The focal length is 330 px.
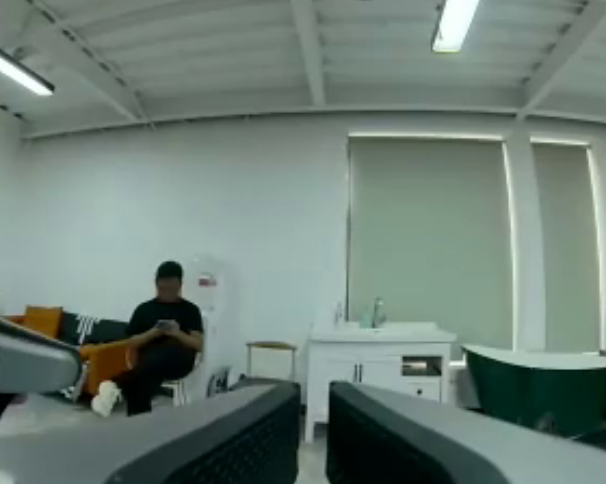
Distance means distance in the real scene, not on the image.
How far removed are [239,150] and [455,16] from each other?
2142 mm

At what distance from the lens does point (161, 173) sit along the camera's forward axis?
3068 millimetres

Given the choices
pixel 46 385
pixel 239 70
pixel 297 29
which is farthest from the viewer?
pixel 239 70

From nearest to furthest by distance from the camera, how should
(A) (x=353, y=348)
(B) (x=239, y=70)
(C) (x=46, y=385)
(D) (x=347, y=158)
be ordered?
(C) (x=46, y=385)
(A) (x=353, y=348)
(B) (x=239, y=70)
(D) (x=347, y=158)

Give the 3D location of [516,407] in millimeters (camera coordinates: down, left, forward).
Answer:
(1126, -1410, 1840)

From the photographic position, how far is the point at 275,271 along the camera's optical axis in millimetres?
2786

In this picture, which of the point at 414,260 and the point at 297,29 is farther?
the point at 414,260

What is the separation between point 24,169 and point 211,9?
11.117 ft

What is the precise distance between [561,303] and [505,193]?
1131 mm

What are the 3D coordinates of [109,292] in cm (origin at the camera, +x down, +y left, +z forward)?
(51.5, 190.6, 298.0)

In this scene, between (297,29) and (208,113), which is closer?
(297,29)

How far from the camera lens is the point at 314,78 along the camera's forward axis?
7.711ft

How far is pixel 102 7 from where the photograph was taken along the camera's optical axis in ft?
5.553

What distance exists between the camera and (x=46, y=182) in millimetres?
3301

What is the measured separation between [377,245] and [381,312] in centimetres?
58.4

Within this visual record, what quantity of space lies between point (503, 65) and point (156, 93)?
3.081 meters

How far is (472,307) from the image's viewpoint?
2.581 meters

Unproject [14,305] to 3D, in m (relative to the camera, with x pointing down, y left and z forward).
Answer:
(0.786, 3.386, 3.135)

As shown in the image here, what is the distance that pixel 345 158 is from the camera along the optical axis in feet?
9.356

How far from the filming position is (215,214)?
292.9 cm

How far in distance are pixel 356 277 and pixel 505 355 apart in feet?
4.342

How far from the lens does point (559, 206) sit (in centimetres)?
256.7
